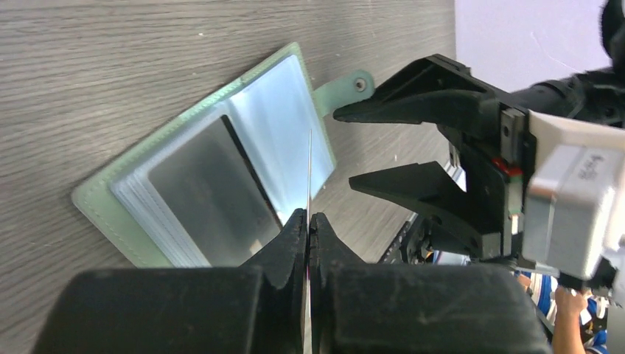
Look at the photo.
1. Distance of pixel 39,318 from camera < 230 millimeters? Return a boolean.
true
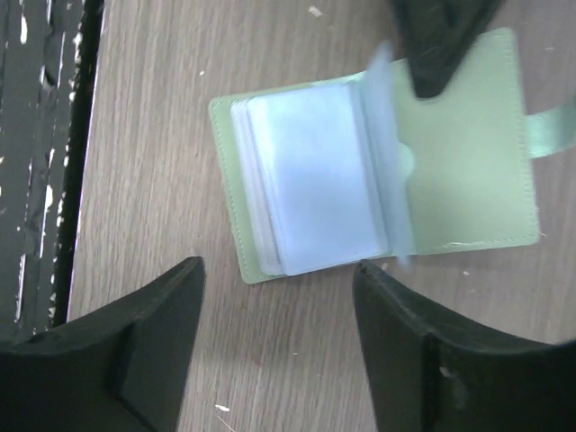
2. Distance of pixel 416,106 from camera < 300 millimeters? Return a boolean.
true
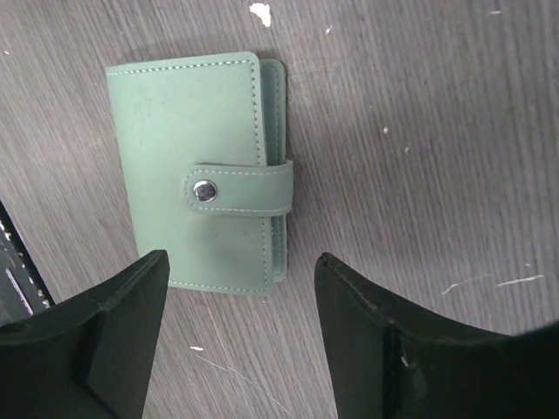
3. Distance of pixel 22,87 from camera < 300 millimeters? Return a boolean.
true
